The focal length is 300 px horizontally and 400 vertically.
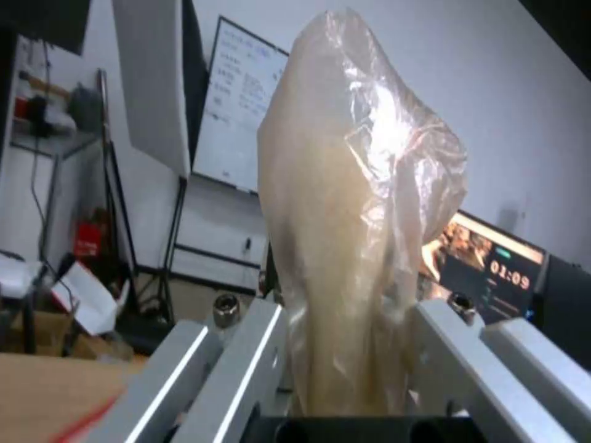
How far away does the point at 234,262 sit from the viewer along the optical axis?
306.2cm

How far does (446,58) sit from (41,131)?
12.360 ft

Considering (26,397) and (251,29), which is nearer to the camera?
(26,397)

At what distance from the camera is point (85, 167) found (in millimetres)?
2051

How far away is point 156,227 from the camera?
9.172 ft

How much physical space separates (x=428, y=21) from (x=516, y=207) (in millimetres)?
2557

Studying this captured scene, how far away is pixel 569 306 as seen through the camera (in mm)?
1333

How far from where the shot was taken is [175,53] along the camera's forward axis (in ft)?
4.200

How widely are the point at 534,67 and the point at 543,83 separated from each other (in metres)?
0.273

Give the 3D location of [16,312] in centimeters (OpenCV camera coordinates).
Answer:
(-81.7, 20.4, 87.2)

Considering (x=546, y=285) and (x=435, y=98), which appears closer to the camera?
(x=546, y=285)

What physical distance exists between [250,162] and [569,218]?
16.446 feet

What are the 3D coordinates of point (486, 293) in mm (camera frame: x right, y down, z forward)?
(729, 212, 1152)

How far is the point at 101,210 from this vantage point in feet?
8.422

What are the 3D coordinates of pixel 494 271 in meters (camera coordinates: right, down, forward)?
(0.761, 0.148, 1.153)

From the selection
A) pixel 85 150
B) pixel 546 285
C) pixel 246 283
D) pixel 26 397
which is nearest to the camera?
pixel 26 397

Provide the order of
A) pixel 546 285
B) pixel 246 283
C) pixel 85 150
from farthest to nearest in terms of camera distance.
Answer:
pixel 246 283 → pixel 85 150 → pixel 546 285

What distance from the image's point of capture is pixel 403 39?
10.698ft

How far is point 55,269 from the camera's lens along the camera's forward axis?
1841mm

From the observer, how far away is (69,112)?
1.987 m

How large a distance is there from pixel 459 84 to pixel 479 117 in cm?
48.7

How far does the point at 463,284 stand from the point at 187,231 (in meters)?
2.394

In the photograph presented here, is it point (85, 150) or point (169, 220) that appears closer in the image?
point (85, 150)
